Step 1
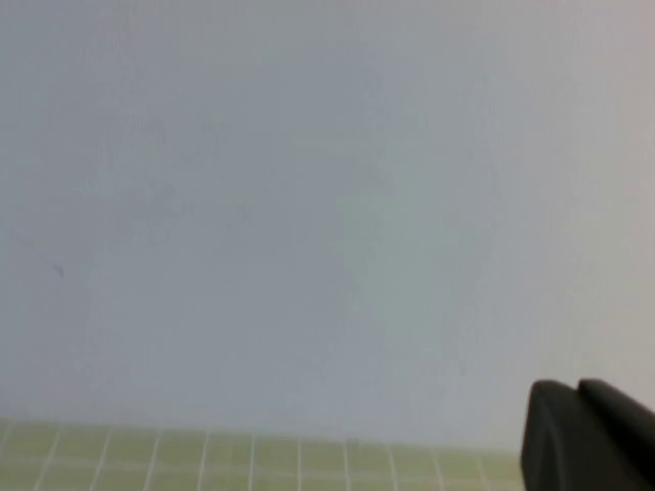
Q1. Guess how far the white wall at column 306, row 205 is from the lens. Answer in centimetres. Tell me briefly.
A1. That's 55 centimetres.

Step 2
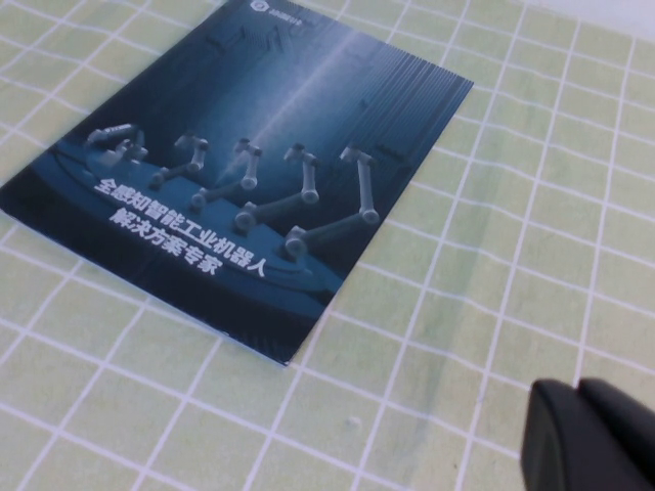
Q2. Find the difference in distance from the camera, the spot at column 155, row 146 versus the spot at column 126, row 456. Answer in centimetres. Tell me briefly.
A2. The spot at column 155, row 146 sits 12 centimetres further back.

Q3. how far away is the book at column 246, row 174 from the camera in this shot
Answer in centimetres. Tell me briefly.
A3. The camera is 41 centimetres from the book at column 246, row 174.

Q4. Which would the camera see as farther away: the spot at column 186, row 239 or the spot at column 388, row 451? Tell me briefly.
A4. That's the spot at column 186, row 239.

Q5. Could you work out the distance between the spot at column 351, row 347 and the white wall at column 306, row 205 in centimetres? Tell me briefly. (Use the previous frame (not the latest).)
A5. Just about 16 centimetres.

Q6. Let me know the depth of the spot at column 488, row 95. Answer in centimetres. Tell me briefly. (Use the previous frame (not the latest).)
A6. 51 centimetres, roughly.

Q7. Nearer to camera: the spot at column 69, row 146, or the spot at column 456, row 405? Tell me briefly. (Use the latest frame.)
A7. The spot at column 456, row 405 is in front.

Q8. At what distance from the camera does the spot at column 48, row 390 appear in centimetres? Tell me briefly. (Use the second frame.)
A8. I'd estimate 32 centimetres.

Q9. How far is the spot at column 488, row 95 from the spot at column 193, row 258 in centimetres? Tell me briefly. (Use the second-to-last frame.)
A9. Roughly 29 centimetres in a straight line.

